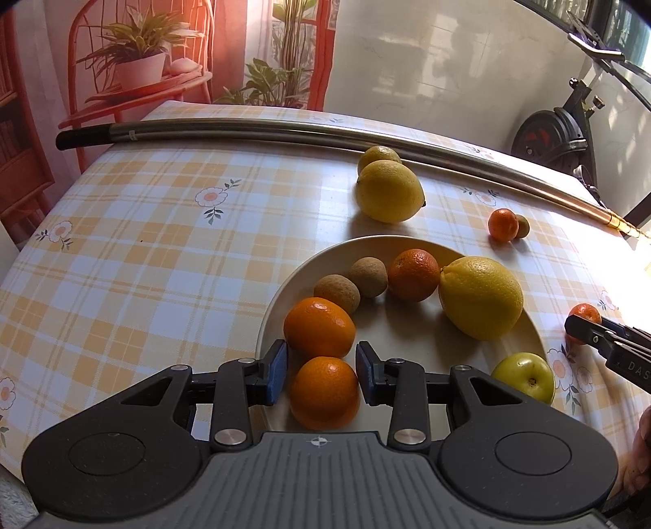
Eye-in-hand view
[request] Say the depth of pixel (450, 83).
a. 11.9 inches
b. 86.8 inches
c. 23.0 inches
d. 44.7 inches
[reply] d.
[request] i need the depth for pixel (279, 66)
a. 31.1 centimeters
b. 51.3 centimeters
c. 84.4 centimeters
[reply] c.
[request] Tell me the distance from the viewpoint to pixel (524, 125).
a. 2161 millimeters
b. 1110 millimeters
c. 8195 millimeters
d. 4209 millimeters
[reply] b.
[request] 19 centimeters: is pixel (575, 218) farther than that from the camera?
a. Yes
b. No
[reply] a.
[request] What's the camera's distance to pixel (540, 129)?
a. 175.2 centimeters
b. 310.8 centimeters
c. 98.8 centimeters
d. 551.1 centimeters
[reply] c.
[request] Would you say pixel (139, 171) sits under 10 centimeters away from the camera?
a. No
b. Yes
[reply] a.
